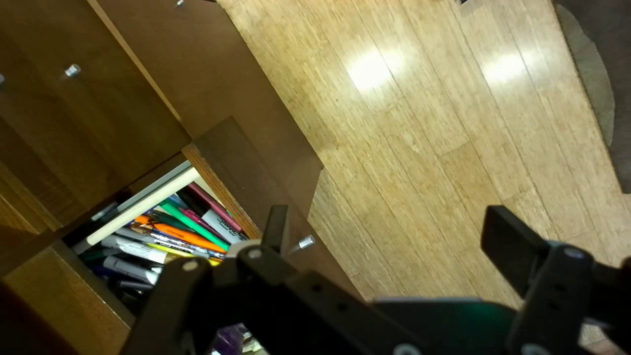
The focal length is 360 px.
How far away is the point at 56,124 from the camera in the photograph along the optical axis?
473 mm

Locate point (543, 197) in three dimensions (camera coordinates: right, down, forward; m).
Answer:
(0.963, 0.077, 1.546)

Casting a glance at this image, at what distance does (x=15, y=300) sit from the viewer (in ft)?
1.411

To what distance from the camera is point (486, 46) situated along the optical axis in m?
1.337

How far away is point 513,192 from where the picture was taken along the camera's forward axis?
1.553m

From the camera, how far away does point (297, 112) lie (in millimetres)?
1517

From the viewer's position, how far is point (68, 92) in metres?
0.517

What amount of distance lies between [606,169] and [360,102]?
1036mm

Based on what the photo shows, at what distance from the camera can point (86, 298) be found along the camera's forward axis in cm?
43.6

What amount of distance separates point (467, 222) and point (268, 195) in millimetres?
1421

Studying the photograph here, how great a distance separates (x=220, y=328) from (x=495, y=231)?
11.3cm

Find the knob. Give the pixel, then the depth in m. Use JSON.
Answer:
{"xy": [305, 241], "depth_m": 0.462}

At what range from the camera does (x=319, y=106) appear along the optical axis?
4.911ft

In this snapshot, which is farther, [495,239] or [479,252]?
[479,252]

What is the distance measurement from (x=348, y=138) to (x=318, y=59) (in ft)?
1.139

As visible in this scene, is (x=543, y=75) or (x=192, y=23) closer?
(x=192, y=23)

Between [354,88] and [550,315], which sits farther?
[354,88]

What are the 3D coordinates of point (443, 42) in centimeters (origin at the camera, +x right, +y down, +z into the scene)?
(46.8, -51.0, 134.6)
